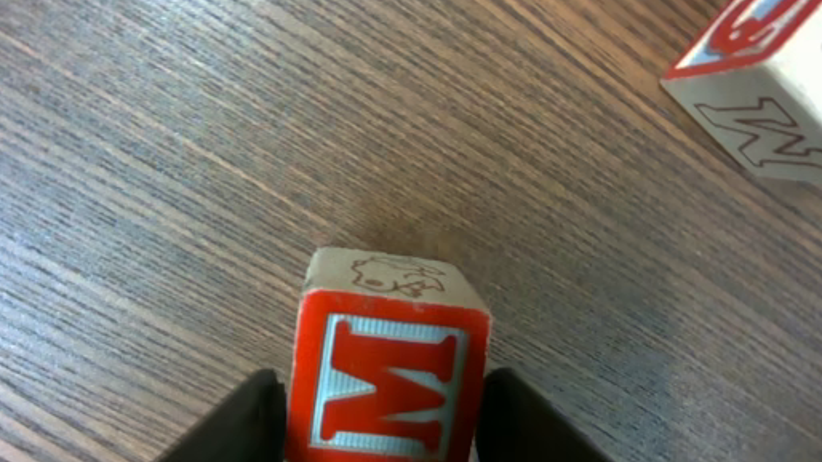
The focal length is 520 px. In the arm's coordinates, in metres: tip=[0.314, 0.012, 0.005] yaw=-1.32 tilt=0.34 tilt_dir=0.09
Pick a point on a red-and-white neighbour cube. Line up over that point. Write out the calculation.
Red-and-white neighbour cube: pixel (811, 61)
Spot straight below the gripper: (383, 396)
Error right in the image: about 0.065 m
Error up in the image: about 0.060 m
Image right, in the arm's axes = (cos(yaw), sin(yaw)) = (cos(-1.32), sin(-1.32)) = (0.248, -0.969)
Image up, in the arm's axes = (-sin(yaw), cos(yaw)) = (0.969, 0.248)
Move = error right * image right + error up * image up = 0.065 * (0.248, -0.969) + 0.060 * (0.969, 0.248) = (0.074, -0.048) m
Target = tip + move = (0.314, 0.012) + (0.074, -0.048) = (0.388, -0.036) m
Distance to move = sqrt(0.074^2 + (-0.048)^2) = 0.088 m
Lined up to begin with (within 0.02 m)? 0.088 >= 0.02, so no
